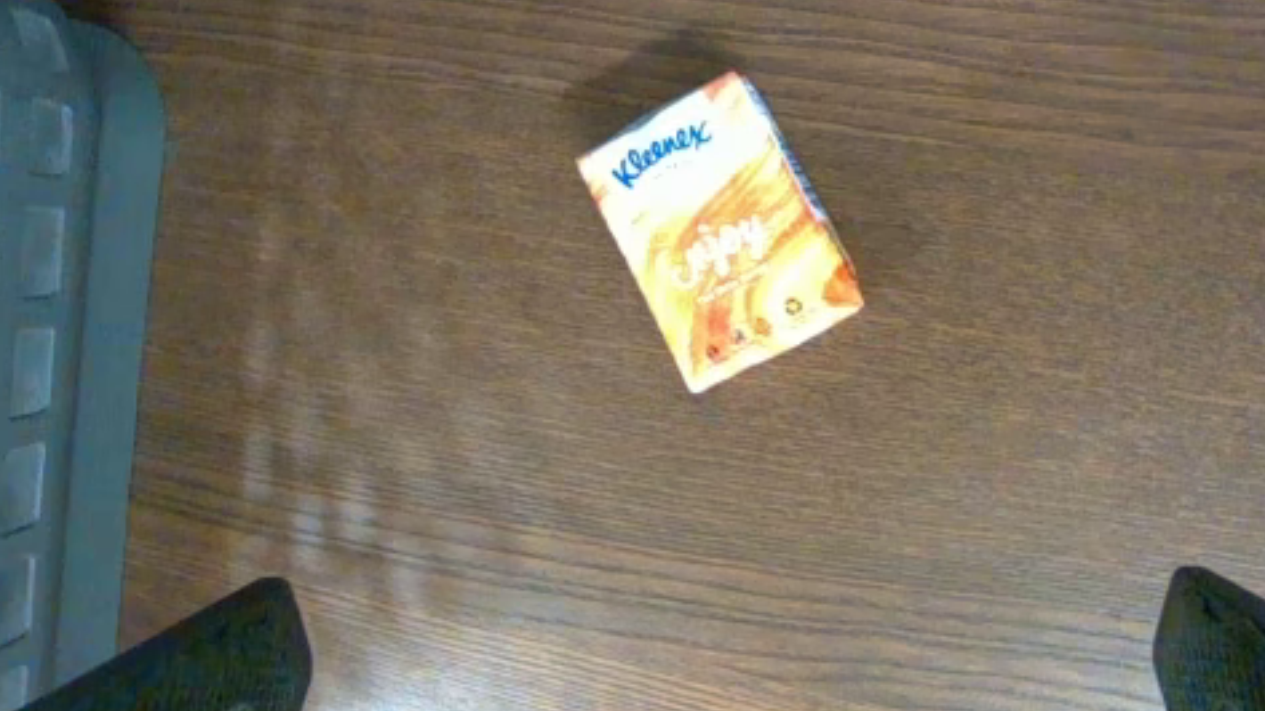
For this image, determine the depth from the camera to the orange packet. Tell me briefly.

Approximately 237 mm.

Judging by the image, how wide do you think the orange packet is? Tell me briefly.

About 53 mm, judging by the image.

